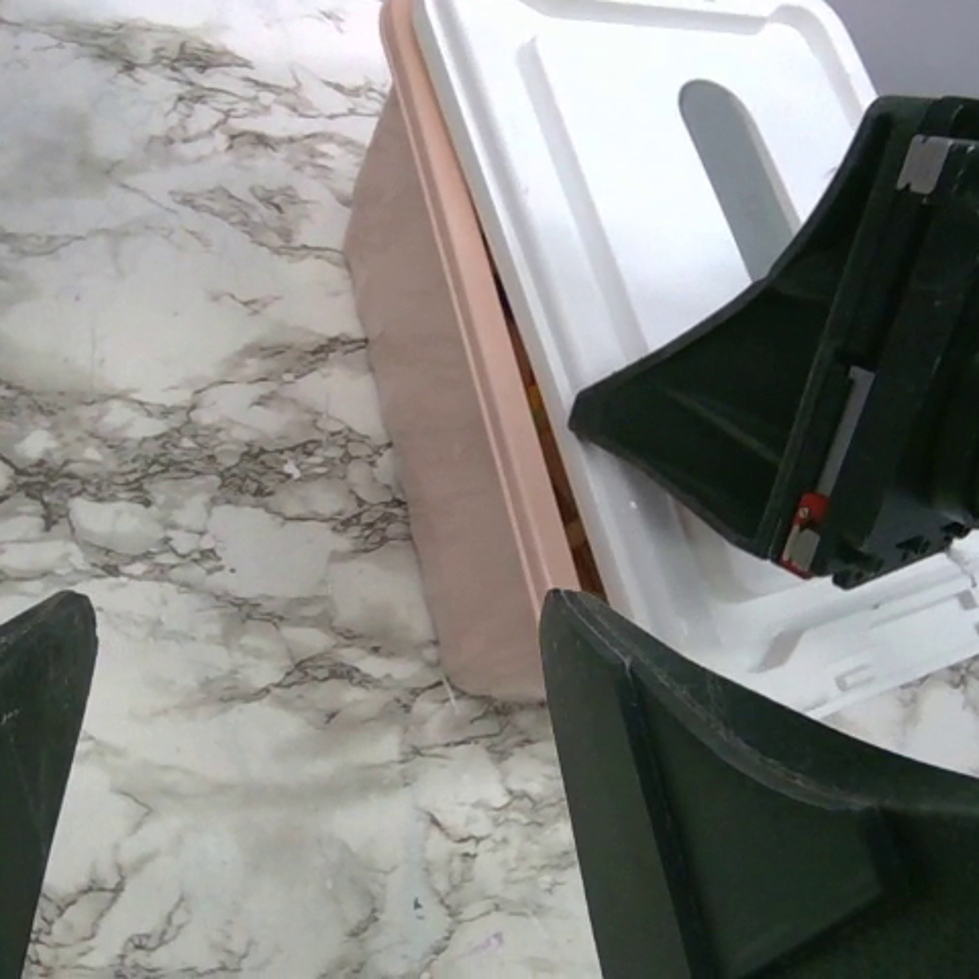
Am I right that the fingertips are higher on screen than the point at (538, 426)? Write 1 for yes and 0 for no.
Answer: 0.
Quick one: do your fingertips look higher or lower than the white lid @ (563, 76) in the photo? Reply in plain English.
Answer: The fingertips are lower in the photo.
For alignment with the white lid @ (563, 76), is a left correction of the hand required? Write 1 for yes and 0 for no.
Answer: 0
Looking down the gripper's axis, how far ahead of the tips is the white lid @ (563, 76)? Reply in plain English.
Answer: In the pointing direction, the distance still to close between the jaws and the white lid @ (563, 76) is 24.3cm.
